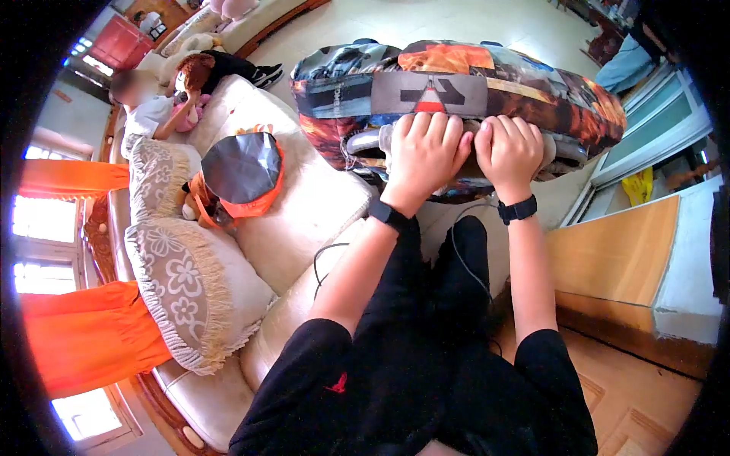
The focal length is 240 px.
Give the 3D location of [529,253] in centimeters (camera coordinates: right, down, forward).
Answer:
(21.4, 1.2, 26.9)

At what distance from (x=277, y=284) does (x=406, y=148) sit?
74.0cm

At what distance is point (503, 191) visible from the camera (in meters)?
0.283

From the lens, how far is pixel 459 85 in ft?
0.746

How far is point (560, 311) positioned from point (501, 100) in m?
0.591

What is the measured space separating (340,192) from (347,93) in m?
0.531

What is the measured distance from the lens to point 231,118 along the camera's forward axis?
3.047 feet

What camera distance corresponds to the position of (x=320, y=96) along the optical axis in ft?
0.850

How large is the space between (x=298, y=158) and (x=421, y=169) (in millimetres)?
671

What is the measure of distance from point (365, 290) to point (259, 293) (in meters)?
0.645

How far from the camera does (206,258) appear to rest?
657 mm

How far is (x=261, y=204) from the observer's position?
0.772 m

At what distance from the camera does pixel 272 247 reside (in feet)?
2.717

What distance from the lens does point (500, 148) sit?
233 millimetres

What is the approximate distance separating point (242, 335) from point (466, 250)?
2.379ft

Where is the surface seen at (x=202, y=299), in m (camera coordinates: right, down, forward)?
(-0.508, 0.163, 0.546)

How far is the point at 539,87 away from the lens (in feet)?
0.669

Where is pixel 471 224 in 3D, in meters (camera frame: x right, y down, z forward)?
(0.294, -0.062, 0.652)

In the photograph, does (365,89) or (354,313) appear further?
(354,313)
